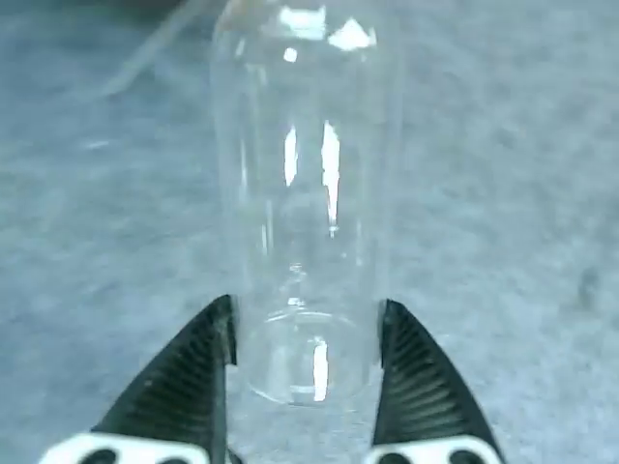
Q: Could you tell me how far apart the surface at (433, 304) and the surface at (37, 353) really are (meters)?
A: 0.191 m.
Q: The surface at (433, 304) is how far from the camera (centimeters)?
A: 21.8 cm.
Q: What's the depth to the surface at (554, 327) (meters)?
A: 0.226 m.
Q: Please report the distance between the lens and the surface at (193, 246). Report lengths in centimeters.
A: 20.1 cm.
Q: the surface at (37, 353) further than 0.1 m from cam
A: Yes.
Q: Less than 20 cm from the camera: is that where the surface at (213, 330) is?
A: Yes.
